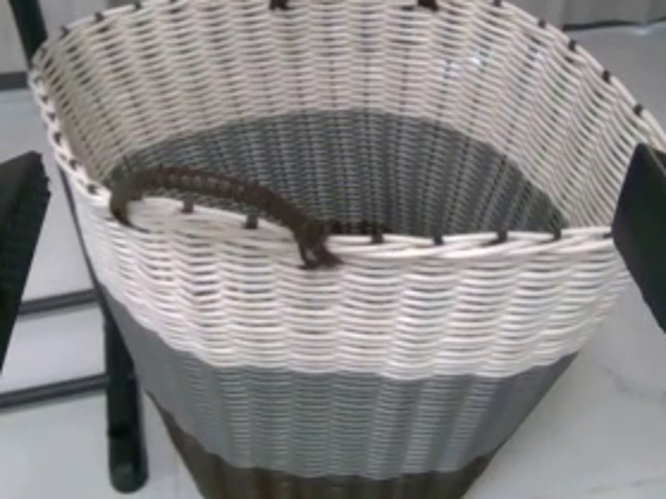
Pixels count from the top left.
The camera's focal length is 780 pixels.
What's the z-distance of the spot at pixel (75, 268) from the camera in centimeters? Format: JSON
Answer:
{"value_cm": 105.8}
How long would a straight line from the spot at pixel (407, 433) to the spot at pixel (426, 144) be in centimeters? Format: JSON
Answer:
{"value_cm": 30.2}
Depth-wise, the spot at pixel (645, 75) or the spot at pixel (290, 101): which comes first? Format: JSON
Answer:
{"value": "spot at pixel (290, 101)"}
